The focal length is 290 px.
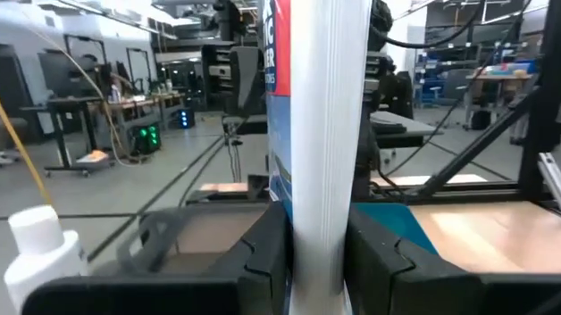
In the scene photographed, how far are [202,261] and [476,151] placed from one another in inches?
22.39

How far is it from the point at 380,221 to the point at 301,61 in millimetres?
454

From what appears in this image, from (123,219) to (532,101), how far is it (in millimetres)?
2685

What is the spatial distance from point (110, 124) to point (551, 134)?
4325 mm

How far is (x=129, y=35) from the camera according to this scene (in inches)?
178.30

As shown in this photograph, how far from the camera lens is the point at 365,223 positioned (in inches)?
3.30

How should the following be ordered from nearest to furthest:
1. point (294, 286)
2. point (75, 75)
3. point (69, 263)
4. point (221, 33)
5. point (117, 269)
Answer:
point (294, 286) < point (69, 263) < point (221, 33) < point (117, 269) < point (75, 75)

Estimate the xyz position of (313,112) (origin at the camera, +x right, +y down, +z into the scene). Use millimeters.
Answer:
(8, -11, 72)

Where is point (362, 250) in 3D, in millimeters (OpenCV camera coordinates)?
(21, 24, 74)

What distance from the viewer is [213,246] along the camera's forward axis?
19.38 inches

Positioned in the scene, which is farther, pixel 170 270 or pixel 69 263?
pixel 170 270

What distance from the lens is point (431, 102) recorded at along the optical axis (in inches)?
183.58

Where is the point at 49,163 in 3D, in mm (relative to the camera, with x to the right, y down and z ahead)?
(-2975, 81, 3703)

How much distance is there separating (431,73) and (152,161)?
14.567 feet

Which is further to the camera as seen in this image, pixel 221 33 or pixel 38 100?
pixel 38 100

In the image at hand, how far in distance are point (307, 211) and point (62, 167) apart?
4.356 m

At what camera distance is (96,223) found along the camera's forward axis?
236.8 cm

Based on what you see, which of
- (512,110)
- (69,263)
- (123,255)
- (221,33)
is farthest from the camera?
(512,110)

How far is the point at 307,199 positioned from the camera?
78 millimetres

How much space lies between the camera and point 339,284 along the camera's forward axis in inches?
3.43

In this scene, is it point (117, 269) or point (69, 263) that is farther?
point (117, 269)

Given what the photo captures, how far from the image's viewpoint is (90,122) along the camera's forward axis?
374.0 cm

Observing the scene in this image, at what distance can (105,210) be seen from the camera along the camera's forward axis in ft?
8.446
